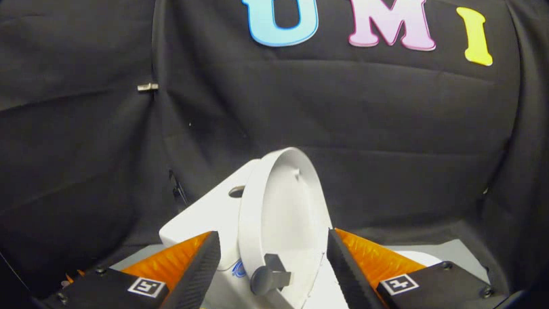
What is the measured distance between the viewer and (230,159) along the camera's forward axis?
1.068 meters

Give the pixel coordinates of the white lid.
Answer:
(284, 216)

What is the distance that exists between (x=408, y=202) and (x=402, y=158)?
269mm

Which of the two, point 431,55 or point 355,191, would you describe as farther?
point 355,191

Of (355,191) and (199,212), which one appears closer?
(199,212)

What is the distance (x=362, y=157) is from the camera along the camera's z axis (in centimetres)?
86.4

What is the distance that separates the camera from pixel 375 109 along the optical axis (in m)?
0.774

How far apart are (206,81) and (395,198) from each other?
1.065m

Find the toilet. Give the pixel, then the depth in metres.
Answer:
[206, 216], 0.335 metres

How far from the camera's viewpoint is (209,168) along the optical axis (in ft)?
3.714

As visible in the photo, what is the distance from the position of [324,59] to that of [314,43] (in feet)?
0.289

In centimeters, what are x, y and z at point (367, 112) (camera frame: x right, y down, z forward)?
(35.6, -18.1, 78.9)

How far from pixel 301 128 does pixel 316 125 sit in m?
0.060

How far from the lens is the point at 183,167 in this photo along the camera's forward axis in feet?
3.745

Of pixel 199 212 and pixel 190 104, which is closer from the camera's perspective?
pixel 199 212

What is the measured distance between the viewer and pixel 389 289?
0.067 m

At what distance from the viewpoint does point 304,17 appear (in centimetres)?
71.9

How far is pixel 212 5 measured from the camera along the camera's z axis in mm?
794

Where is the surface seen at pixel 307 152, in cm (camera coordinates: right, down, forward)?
(13.8, -1.1, 92.6)
